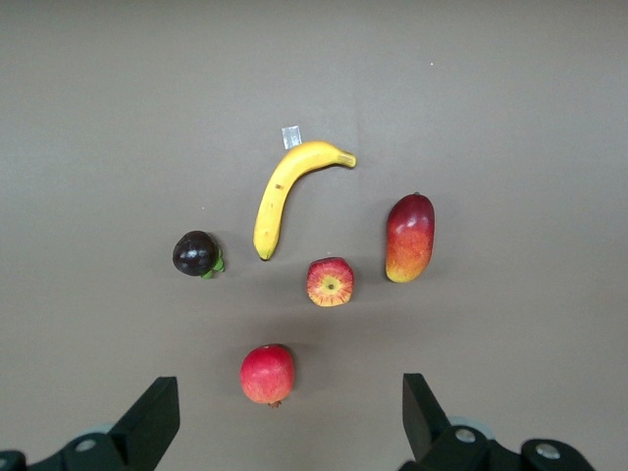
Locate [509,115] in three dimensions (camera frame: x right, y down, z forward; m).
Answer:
(0.266, -0.172, 0.521)

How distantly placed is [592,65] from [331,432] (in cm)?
64.3

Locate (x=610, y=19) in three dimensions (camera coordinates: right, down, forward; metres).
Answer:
(0.389, -0.292, 0.502)

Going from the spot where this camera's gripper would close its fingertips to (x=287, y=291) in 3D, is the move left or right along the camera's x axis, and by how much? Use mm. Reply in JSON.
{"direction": "left", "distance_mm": 34}

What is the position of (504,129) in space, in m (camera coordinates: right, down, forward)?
(0.260, -0.153, 0.523)

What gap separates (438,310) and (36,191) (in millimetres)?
615

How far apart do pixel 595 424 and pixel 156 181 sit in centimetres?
74.7

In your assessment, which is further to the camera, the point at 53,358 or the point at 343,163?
the point at 53,358

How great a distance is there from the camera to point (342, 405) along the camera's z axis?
1.905 ft

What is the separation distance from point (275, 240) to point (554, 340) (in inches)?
17.14

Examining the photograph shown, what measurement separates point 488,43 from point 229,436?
2.256 feet

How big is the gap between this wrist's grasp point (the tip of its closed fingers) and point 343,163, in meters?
0.396

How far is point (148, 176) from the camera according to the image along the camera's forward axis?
1.791 feet

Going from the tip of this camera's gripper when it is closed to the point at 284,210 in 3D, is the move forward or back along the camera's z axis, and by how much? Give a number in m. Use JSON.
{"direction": "forward", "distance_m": 0.382}

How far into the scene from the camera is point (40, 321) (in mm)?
579

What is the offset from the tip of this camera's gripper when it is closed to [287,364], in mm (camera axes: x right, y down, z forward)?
(-32, 112, 366)

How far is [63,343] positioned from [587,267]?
79.1 centimetres

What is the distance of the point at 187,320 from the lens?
571mm

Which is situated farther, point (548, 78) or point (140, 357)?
point (140, 357)

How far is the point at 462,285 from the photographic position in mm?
551

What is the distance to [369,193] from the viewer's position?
54.0 centimetres

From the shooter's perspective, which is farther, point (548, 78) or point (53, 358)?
point (53, 358)

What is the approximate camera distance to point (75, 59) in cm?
52.9

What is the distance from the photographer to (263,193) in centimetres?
54.5

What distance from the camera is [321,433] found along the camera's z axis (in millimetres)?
587
